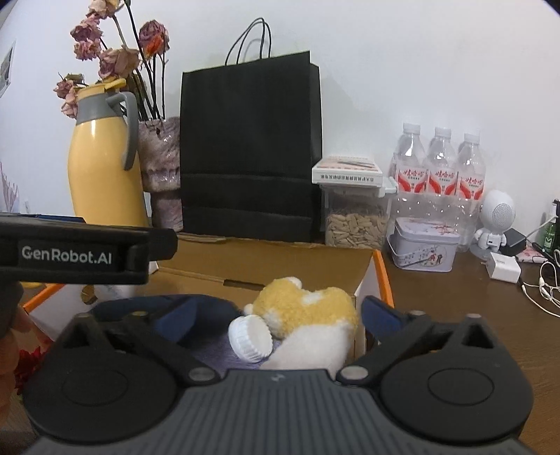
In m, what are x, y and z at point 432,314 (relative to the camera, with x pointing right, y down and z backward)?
(0.191, 0.100, -0.274)

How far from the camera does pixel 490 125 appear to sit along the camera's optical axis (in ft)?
1.175

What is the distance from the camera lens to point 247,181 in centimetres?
43.0

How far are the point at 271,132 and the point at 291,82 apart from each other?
8.6cm

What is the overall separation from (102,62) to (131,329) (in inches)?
19.28

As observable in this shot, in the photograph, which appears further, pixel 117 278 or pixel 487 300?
pixel 487 300

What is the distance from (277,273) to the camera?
327 mm

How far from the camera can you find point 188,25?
1.449 ft

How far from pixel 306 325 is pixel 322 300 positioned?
0.027 meters

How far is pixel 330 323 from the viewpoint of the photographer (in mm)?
202

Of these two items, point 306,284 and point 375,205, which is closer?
point 306,284

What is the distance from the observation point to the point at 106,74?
1.078 ft

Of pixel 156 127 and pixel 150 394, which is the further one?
pixel 156 127

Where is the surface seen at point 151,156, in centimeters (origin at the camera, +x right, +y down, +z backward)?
(-25.0, -15.1, -45.0)

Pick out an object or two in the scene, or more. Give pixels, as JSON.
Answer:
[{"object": "white bottle cap", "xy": [250, 337]}]

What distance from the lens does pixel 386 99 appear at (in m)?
0.414

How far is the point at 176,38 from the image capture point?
0.461 m

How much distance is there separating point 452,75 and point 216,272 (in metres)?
0.551
